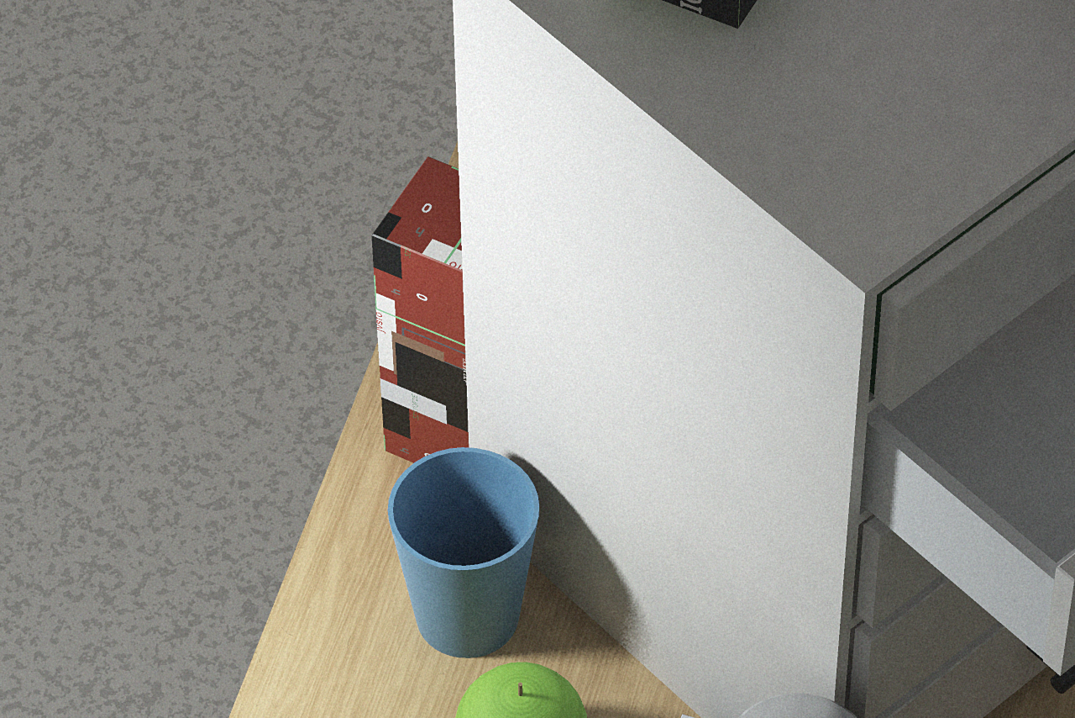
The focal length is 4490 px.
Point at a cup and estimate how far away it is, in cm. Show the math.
Location: (464, 546)
Endpoints: (436, 649), (475, 448)
Size in pixels = √((475 - 436)² + (649 - 448)²) = 205 px
Physical size ≈ 12.3 cm
Depth = focal length · physical size / size in pixels = 4490 · 12.3 / 205 = 269.4 cm
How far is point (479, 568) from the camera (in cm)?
250.7
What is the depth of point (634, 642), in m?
2.59
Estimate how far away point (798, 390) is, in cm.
225.5
